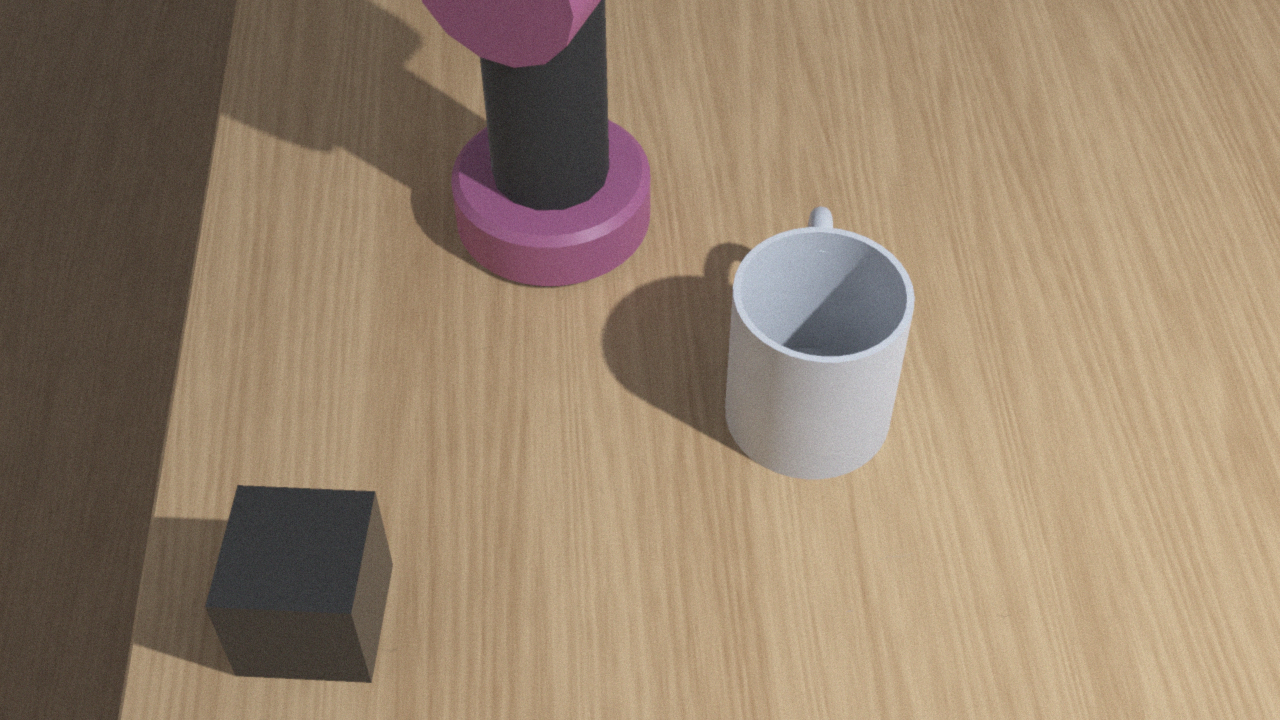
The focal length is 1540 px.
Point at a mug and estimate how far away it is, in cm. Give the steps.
Position in the image: (824, 316)
Opposite edges: (786, 475), (837, 229)
Size in the image = √((837 − 786)² + (475 − 229)²) = 251 px
Physical size ≈ 10.9 cm
Distance = focal length × physical size ÷ size in the image = 1540 × 10.9 ÷ 251 = 66.9 cm
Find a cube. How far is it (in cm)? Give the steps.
Position in the image: (301, 583)
Opposite edges: (294, 678), (303, 488)
Size in the image = √((303 − 294)² + (678 − 488)²) = 190 px
Physical size ≈ 7.6 cm
Distance = focal length × physical size ÷ size in the image = 1540 × 7.6 ÷ 190 = 61.6 cm
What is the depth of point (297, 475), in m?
0.681
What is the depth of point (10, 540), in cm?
154.8
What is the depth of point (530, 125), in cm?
69.3
